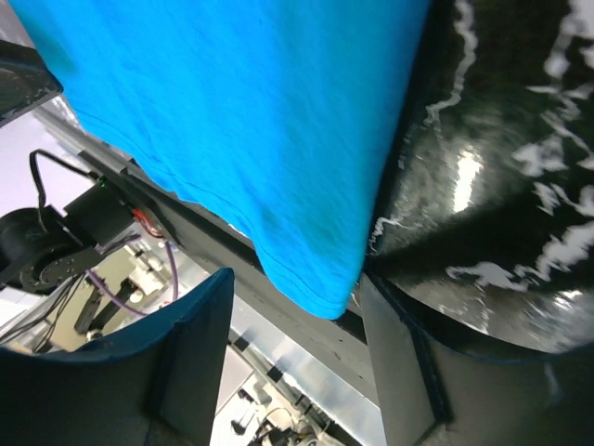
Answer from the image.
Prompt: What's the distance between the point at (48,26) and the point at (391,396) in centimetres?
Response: 22.9 cm

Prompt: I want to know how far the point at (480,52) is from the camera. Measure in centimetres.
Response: Depth: 6.1 cm.

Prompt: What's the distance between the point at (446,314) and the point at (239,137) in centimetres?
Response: My estimate is 9.9 cm.

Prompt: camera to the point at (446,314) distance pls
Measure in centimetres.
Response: 13.1 cm, roughly.

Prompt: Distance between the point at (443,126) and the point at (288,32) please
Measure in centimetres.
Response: Somewhere around 4.0 cm.

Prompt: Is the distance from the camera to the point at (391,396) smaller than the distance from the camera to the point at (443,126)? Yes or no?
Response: No.

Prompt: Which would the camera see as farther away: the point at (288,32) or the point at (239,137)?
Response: It's the point at (239,137).

